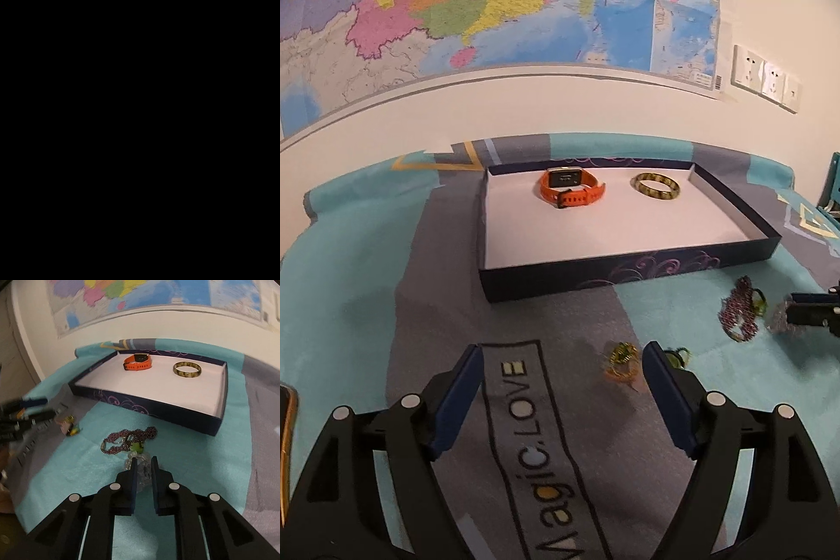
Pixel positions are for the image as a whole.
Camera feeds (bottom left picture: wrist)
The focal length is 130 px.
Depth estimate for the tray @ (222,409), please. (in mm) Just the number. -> 139
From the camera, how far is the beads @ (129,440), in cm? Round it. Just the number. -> 16
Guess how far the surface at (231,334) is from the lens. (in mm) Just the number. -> 221
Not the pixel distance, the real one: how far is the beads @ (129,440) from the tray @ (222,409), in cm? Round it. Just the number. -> 12
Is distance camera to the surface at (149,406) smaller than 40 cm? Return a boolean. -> true
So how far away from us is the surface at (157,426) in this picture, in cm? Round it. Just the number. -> 17
